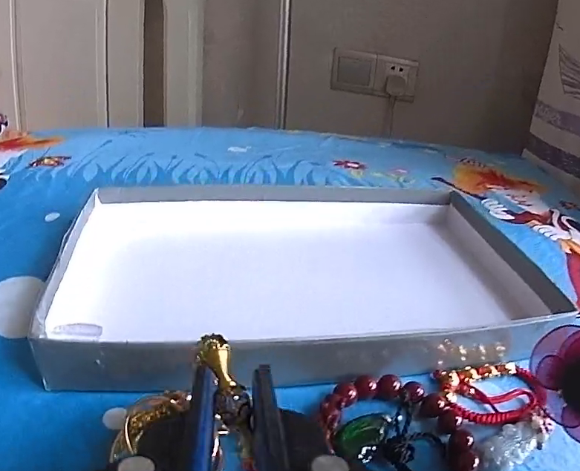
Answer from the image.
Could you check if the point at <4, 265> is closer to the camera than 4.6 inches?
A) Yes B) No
B
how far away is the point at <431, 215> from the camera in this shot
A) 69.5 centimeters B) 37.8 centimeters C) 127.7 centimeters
B
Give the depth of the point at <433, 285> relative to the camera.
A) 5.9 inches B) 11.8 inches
B
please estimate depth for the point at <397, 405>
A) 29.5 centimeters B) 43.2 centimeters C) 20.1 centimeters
C
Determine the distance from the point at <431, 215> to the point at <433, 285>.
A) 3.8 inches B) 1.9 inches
A
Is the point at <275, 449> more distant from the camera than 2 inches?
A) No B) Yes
B
